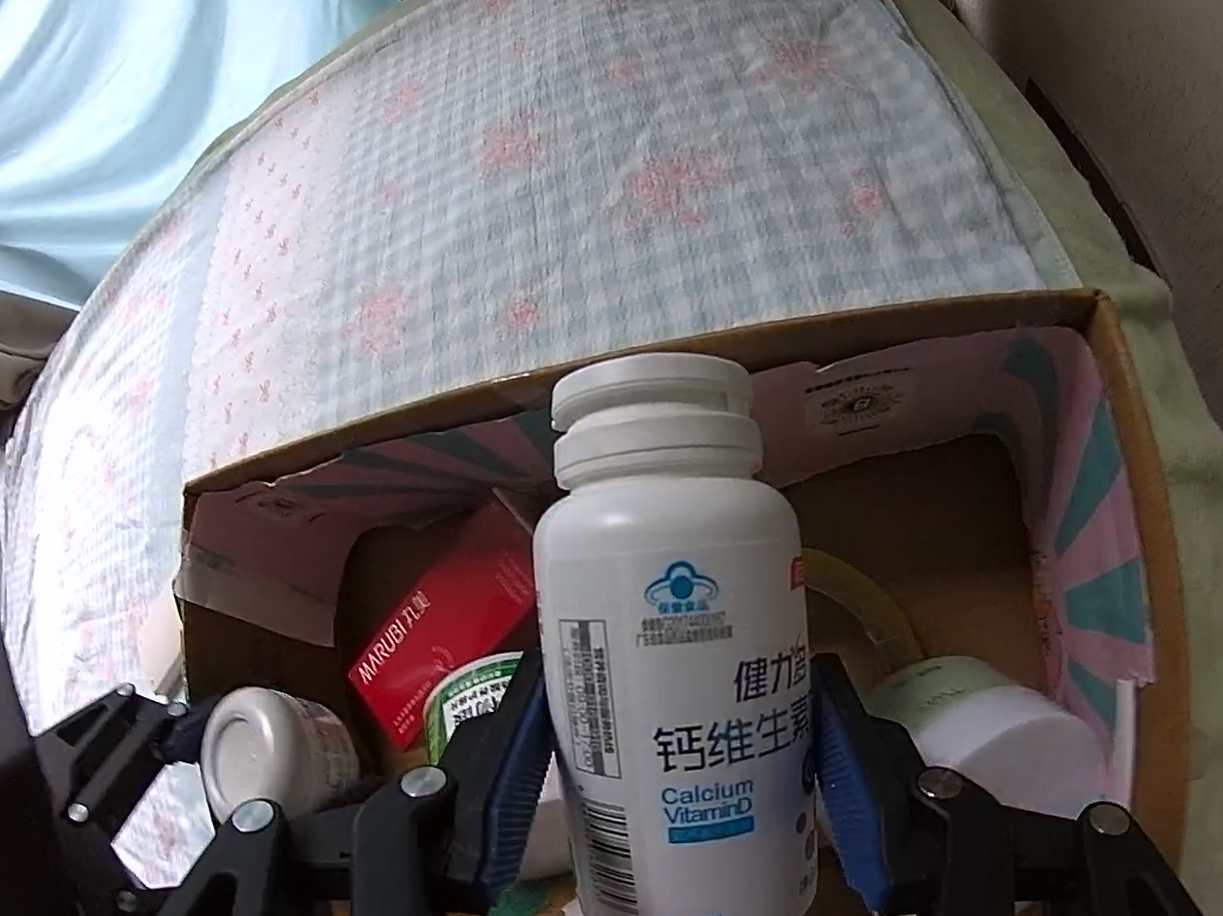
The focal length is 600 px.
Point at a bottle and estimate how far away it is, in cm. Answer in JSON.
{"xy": [667, 560], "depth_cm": 8.7}
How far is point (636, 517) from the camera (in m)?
0.089
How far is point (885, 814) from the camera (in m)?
0.071
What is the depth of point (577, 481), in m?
0.098
